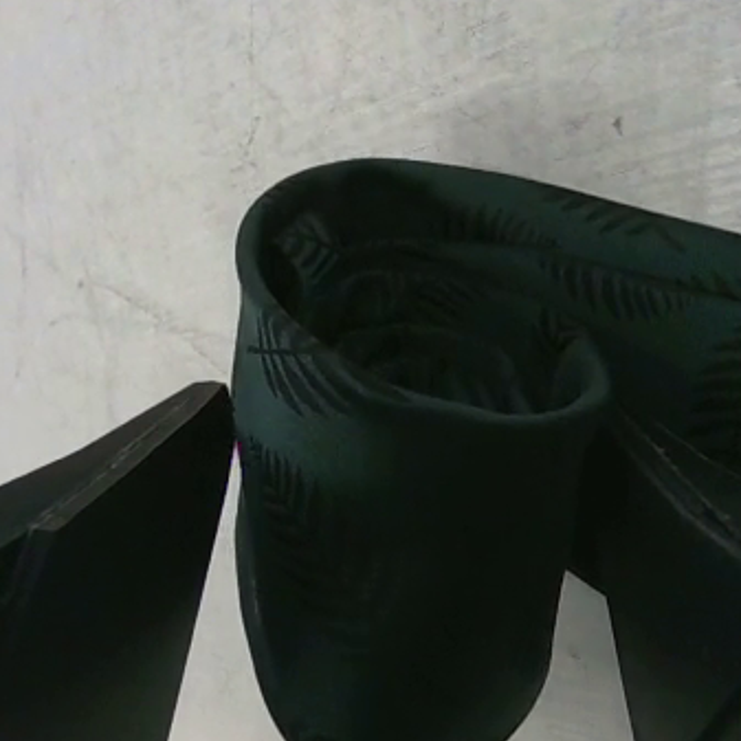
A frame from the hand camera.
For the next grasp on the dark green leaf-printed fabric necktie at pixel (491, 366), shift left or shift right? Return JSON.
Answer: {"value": "right"}
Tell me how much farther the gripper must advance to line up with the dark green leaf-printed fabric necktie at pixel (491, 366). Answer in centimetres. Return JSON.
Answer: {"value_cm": 0.8}
